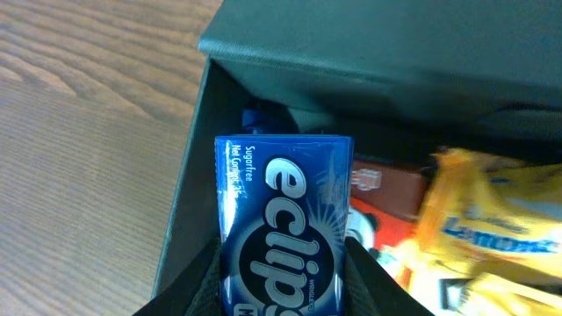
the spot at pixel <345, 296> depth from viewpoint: 7.4 cm
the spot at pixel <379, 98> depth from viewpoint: 12.7 cm
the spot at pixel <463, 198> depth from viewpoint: 12.1 cm
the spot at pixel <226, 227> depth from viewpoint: 8.1 cm
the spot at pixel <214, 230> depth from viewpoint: 16.0 cm
